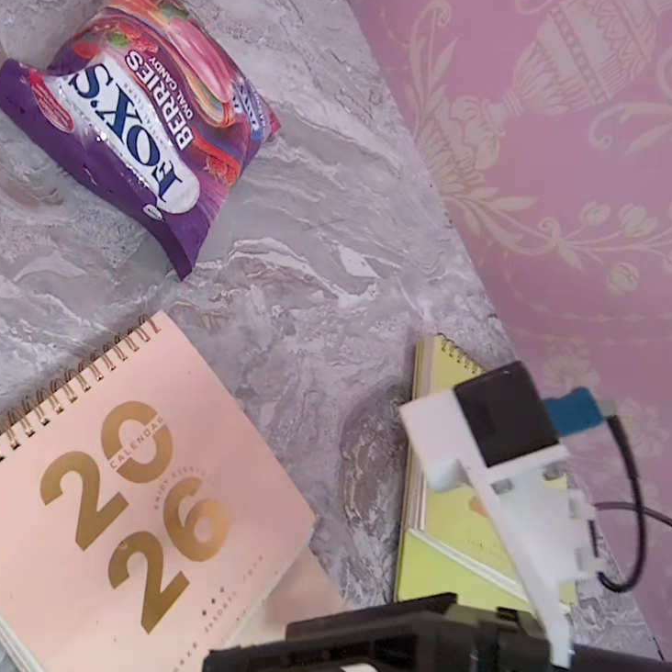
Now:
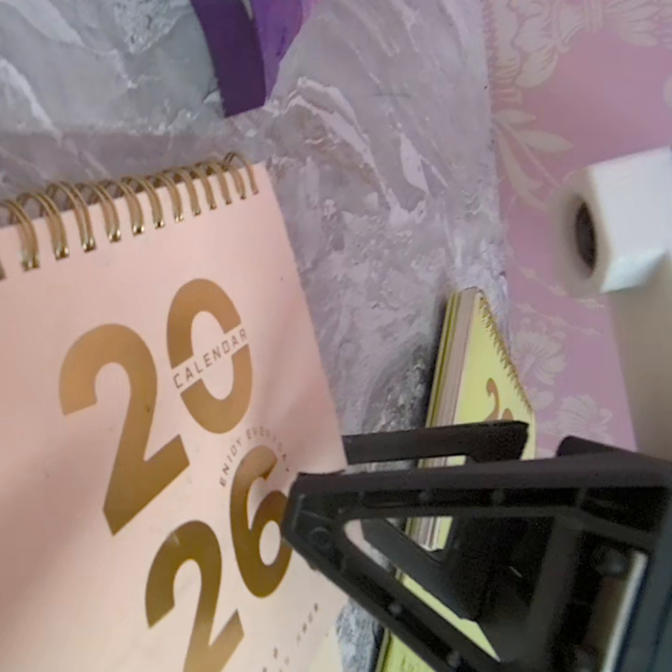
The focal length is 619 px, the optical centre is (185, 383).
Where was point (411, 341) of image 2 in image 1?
[382, 382]
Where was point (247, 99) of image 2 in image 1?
[185, 269]
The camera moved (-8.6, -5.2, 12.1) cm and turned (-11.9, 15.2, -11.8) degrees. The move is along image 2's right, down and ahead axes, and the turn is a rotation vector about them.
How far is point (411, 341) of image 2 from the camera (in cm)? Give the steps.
Same point in image 1: (382, 382)
Lens distortion: small
Without the rotation = (382, 382) rotated by (11.9, -15.2, 11.8) degrees = (223, 278)
Shift in x = 223 - 411 = -188 px
Pixels from centre = 223 - 185 = 38 px
Depth = (focal length * move right - pixels from centre * move ahead) / shift = (619 * (-8.6) - 38 * 12.1) / (-188) = (-5323.4 - 459.8) / (-188) = -5783.2 / (-188) = 30.8 cm
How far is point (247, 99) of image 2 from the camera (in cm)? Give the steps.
Same point in image 1: (185, 269)
Lens distortion: small, but non-square pixels can throw off triangulation
Depth ≈ 18.9 cm
